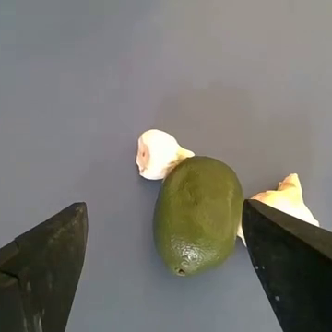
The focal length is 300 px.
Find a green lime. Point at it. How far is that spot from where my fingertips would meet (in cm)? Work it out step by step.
Where the fingertips would meet: at (163, 216), depth ~ 10.9 cm
Green lime: at (197, 214), depth ~ 15.5 cm
Forward = object depth - fingertip depth = 15.5 - 10.9 = 4.6 cm
Right of the fingertips ~ 2.2 cm
Down from the fingertips ~ 0.7 cm
Straight-line distance = sqrt(forward**2 + right**2 + down**2) = sqrt(4.6**2 + 2.2**2 + 0.7**2) = 5.1 cm
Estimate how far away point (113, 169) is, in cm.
21.9
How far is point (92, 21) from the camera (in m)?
0.290
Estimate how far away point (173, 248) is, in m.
0.157
